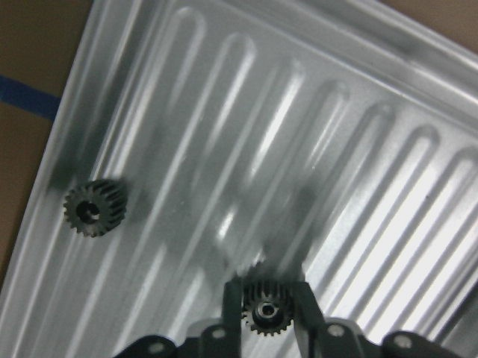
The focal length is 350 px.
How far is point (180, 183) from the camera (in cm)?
14.3
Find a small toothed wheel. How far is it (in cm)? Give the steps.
Pixel: (95, 205)
Opposite edges: (92, 181), (100, 235)
Size in pixels = √((100 - 92)² + (235 - 181)²) = 55 px
Actual size ≈ 2.1 cm
Distance = focal length × actual size / size in pixels = 350 × 2.1 / 55 = 13.4 cm
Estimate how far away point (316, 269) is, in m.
0.152
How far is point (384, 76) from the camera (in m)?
0.131
